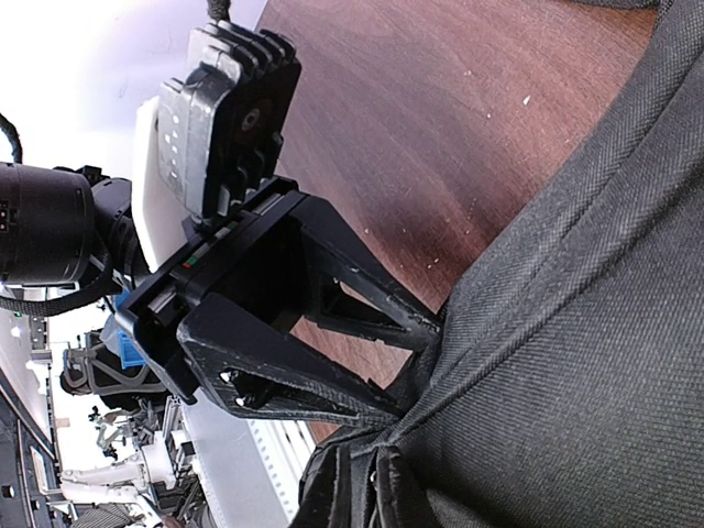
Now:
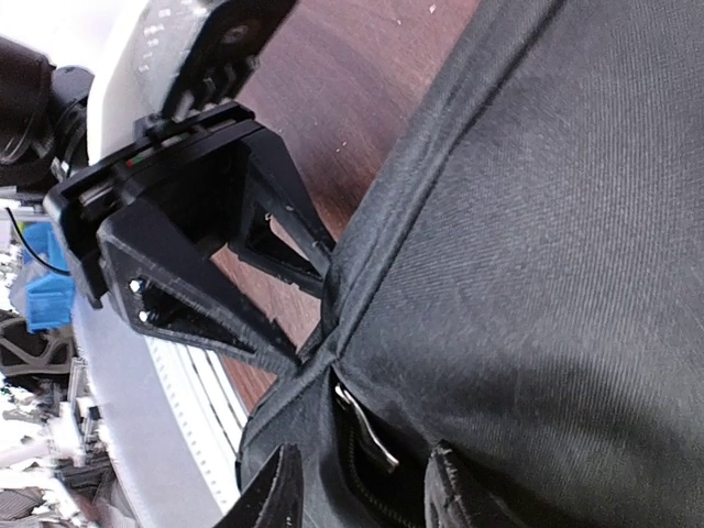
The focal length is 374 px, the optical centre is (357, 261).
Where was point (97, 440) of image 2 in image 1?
[189, 469]
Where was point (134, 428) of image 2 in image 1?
[228, 472]
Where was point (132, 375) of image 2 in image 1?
[227, 428]
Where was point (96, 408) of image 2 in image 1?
[189, 443]
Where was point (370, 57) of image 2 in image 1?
[458, 159]
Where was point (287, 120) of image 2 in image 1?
[373, 221]
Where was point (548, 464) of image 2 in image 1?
out of view
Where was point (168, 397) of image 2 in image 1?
[263, 458]
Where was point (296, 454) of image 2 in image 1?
on the gripper
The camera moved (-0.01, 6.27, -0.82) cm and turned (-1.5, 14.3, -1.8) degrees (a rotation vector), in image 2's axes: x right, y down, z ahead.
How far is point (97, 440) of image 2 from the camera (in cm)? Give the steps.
Same point in image 1: (189, 469)
Lens distortion: too large to triangulate
Estimated depth ≈ 64.2 cm
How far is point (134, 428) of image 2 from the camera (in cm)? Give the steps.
Same point in image 1: (228, 472)
Lens distortion: too large to triangulate
Estimated depth ≈ 44.2 cm
